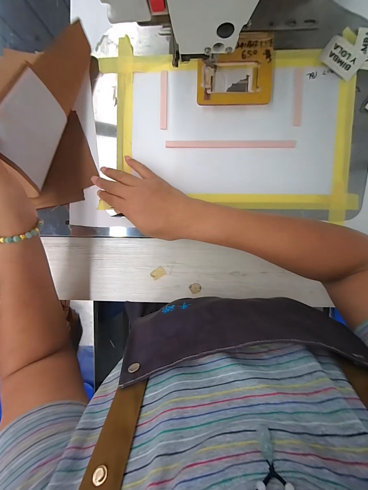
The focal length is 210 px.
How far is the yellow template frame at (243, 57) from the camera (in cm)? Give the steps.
Edges: (197, 68), (273, 68)
Actual size ≈ 11.0 cm
Size in the image = 273 - 197 = 76 px
Distance from the camera = focal length × actual size / size in the image = 210 × 11.0 / 76 = 30.4 cm
